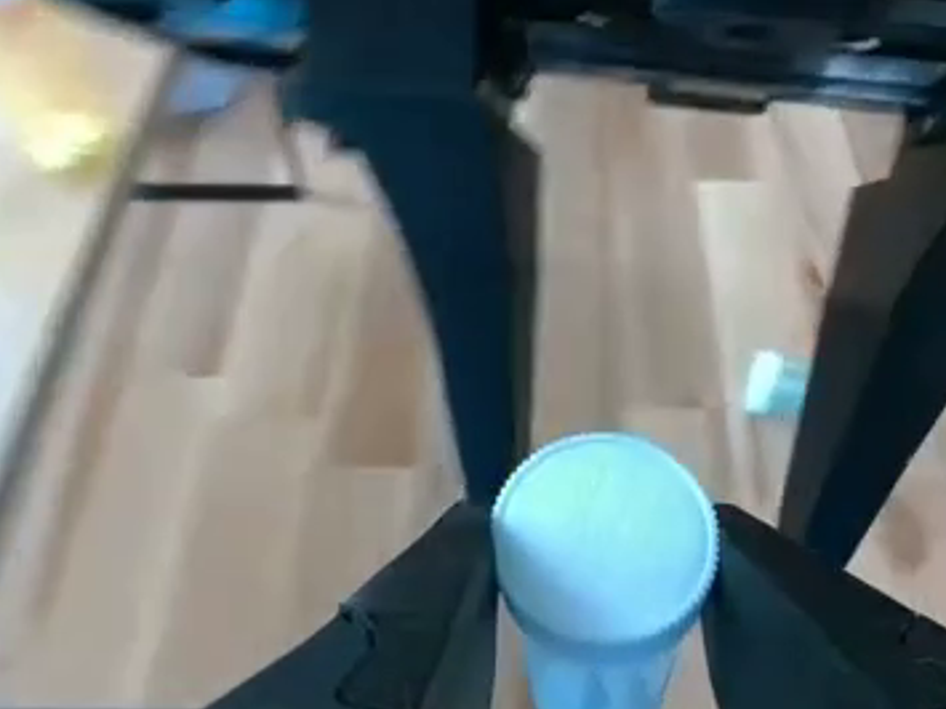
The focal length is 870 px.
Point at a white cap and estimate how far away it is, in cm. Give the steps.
Pixel: (600, 513)
Endpoints: (606, 435), (606, 643)
Apparent size = 643 - 435 = 208 px
Actual size: about 2.4 cm
Distance from the camera = focal length * actual size / apparent size = 870 * 2.4 / 208 = 10.0 cm
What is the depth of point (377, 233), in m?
0.431
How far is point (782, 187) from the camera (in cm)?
45.1
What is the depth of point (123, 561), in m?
0.334
